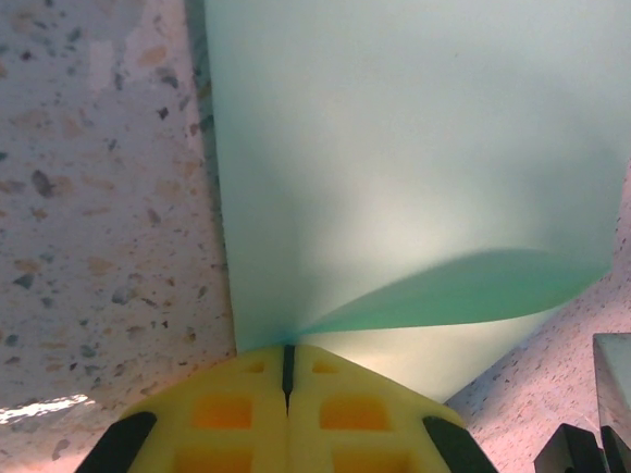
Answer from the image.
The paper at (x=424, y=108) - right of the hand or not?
Yes.
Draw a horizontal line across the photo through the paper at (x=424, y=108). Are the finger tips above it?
No.
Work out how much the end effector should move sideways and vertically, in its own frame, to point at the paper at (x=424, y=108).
0.02 m to the right; 0.05 m up.
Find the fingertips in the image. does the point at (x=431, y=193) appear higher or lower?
Higher.
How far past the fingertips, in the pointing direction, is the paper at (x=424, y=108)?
0.01 m.
